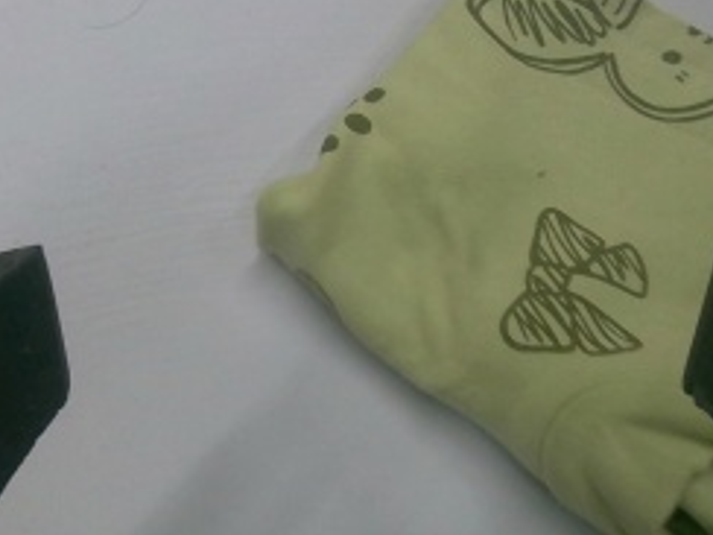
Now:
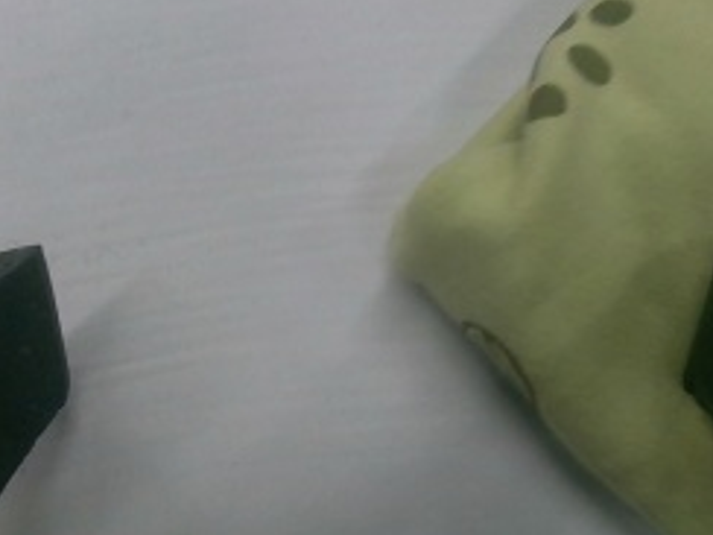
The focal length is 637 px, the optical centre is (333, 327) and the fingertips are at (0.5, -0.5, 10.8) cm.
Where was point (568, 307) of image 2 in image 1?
[346, 254]
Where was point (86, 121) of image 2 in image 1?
[77, 171]
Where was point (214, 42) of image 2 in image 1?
[157, 121]
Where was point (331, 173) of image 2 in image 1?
[227, 196]
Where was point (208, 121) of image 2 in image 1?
[153, 168]
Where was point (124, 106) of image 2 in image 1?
[100, 162]
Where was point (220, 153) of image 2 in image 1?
[159, 187]
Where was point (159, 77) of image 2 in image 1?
[122, 144]
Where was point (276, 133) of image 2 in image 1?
[193, 173]
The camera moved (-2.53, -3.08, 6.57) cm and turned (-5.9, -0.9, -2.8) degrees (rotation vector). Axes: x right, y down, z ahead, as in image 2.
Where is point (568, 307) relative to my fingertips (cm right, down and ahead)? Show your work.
Same point in image 1: (346, 254)
Lens distortion: small
With the camera's turn undone = (346, 254) rotated by (5.9, 0.9, 2.8) degrees = (362, 187)
Parallax in x = 362 - 568 = -206 px
Pixels from centre = 362 - 333 = 29 px
Depth = (focal length * move right - pixels from centre * move ahead) / parallax = (637 * (-2.53) - 29 * 6.57) / (-206) = (-1611.61 - 190.53) / (-206) = -1802.14 / (-206) = 8.7 cm
Right of the camera = (x - centre x) * depth / focal length = (568 - 333) * 8.7 / 637 = 3.2 cm
Down from the camera = (y - centre y) * depth / focal length = (307 - 327) * 8.7 / 637 = -0.3 cm
Offset = (right, down, depth) - fingertips = (3.2, -0.3, 8.7) - (0.5, -0.5, 10.8) = (2.7, 0.2, -2.1) cm
Would closing now pinch that exact spot? maybe
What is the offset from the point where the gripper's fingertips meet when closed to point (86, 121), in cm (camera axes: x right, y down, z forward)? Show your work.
Same point in image 1: (77, 171)
Lens distortion: small
With the camera's turn undone = (77, 171) rotated by (5.9, 0.9, 2.8) degrees = (90, 88)
Parallax in y = 88 - 121 = -33 px
Pixels from centre = 88 - 327 = -239 px
Depth = (focal length * move down - pixels from centre * move ahead) / parallax = (637 * (-3.08) - (-239) * 6.57) / (-33) = (-1961.96 - (-1570.23)) / (-33) = -391.73 / (-33) = 11.9 cm
Right of the camera = (x - centre x) * depth / focal length = (86 - 333) * 11.9 / 637 = -4.6 cm
Down from the camera = (y - centre y) * depth / focal length = (121 - 327) * 11.9 / 637 = -3.8 cm
Offset = (right, down, depth) - fingertips = (-4.6, -3.8, 11.9) - (0.5, -0.5, 10.8) = (-5.1, -3.3, 1.1) cm
Would closing now pinch that exact spot? no
